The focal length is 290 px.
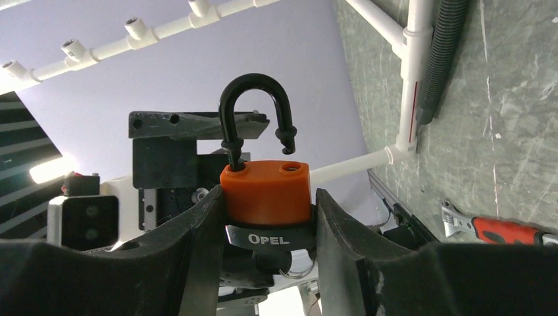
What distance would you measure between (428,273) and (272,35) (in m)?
0.779

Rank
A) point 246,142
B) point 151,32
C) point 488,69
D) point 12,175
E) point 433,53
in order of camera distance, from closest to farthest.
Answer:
point 488,69
point 433,53
point 151,32
point 246,142
point 12,175

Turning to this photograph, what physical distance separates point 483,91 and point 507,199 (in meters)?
0.121

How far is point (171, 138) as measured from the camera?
227 millimetres

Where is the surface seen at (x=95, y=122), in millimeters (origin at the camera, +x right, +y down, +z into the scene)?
(-522, -94, 785)

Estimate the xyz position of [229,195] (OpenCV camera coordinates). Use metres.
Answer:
(-0.025, 0.018, 0.132)

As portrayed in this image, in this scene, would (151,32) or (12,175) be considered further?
(12,175)

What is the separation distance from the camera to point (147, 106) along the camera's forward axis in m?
0.781

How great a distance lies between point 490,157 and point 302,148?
0.559 meters

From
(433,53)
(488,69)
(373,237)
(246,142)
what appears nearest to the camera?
(373,237)

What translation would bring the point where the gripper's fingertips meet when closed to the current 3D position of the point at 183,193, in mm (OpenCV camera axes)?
(-80, 13, 93)

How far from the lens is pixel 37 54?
72.1cm

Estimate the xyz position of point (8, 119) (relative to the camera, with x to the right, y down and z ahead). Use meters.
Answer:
(-2.251, -0.304, 2.312)

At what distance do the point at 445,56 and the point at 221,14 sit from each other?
48.4 centimetres

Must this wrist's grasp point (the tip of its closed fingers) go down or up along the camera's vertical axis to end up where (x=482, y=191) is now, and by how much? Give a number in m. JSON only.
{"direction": "down", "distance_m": 0.025}

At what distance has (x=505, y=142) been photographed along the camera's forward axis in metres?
0.287

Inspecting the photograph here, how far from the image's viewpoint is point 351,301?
0.215 ft

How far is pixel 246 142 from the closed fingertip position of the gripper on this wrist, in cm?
68.8

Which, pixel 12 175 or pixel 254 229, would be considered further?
pixel 12 175

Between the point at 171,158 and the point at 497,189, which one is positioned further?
the point at 497,189

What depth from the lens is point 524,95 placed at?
24.7 cm

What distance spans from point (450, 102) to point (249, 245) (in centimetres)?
33.6

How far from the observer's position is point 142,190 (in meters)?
0.236

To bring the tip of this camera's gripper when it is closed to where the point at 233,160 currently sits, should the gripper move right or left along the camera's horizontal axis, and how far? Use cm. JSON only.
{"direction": "left", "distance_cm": 1.8}

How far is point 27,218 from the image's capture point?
2389 millimetres

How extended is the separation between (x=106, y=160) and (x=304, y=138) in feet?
1.900

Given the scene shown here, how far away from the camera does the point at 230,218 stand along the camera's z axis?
0.445 feet
